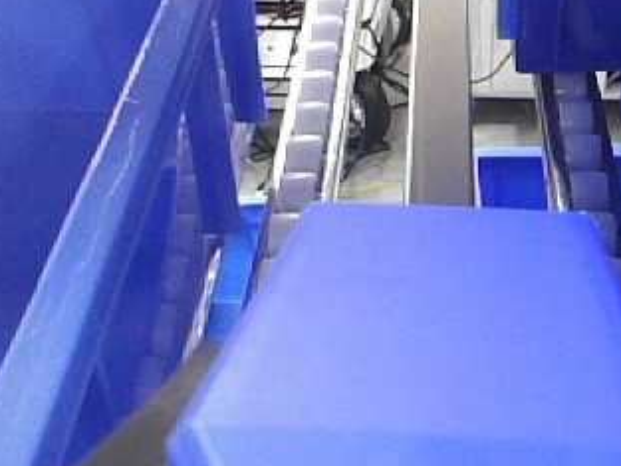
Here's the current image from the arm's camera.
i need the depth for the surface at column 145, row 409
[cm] Roughly 10.2 cm.
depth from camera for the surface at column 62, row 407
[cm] Depth: 27.3 cm.
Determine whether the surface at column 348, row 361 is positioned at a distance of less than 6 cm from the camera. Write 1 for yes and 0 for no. 0
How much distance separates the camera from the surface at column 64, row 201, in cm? Depth: 58.2 cm.
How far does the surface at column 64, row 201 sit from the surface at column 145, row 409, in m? 0.497 m
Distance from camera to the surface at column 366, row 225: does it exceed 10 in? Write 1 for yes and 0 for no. 0
